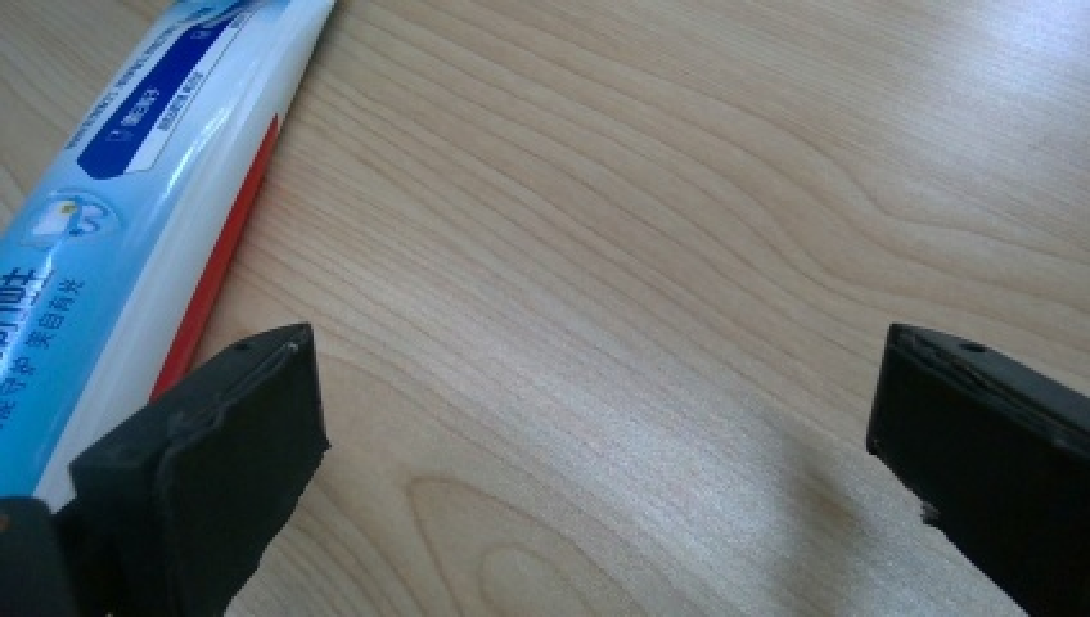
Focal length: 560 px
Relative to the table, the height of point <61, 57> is 0 inches.
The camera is 4 inches above the table.
